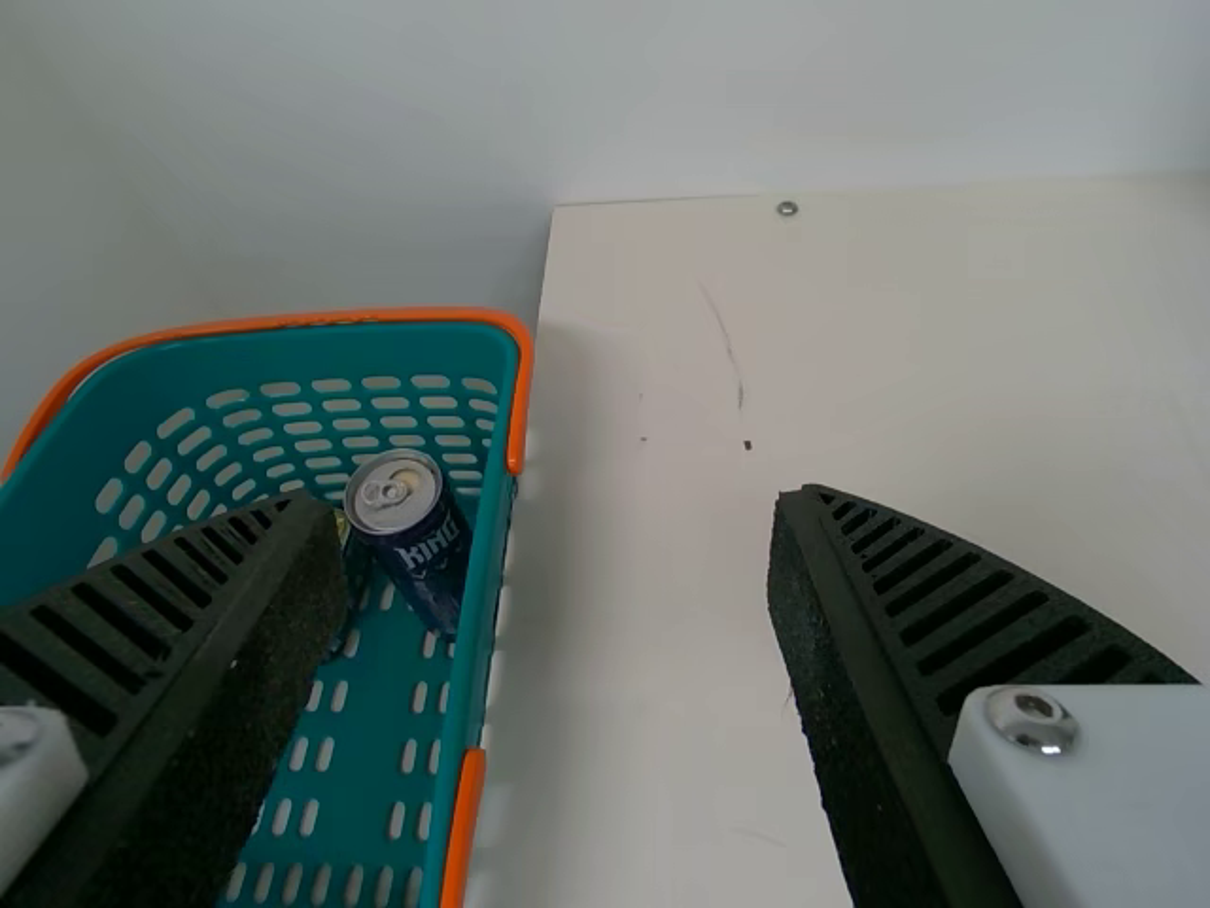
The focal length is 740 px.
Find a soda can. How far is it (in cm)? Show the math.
Position in the image: (426, 553)
Opposite edges: (385, 568), (458, 509)
Size in pixels = √((458 - 385)² + (568 - 509)²) = 94 px
True size ≈ 5.3 cm
Depth = focal length × true size / size in pixels = 740 × 5.3 / 94 = 41.7 cm
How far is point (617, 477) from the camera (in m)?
0.407
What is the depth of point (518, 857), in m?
0.303
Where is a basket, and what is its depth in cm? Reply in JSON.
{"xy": [286, 328], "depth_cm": 45.4}
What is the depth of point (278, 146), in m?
0.528
